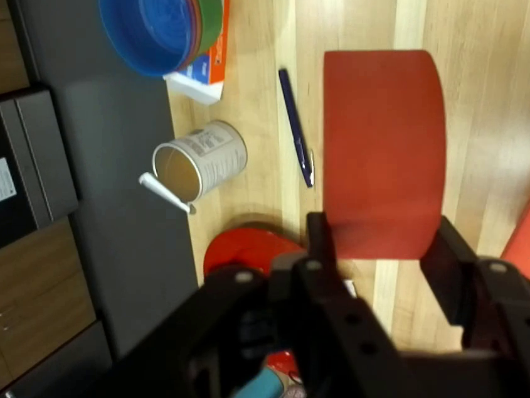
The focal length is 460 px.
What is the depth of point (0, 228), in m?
2.436
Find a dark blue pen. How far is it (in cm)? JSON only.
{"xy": [306, 161], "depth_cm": 52.3}
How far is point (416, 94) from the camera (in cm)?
15.0
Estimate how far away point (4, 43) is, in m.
2.276
